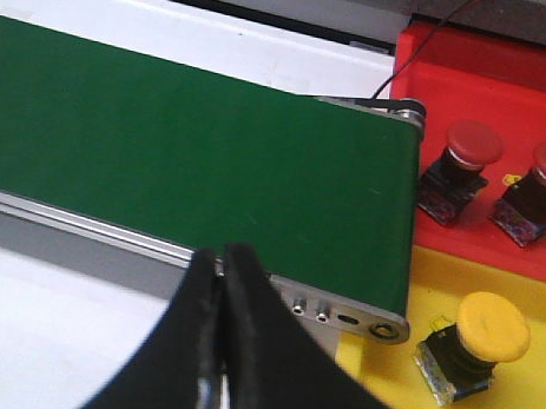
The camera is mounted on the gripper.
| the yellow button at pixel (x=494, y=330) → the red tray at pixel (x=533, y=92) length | 31.7 cm |
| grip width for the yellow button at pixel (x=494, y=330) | 3.6 cm |
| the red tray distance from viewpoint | 54.3 cm |
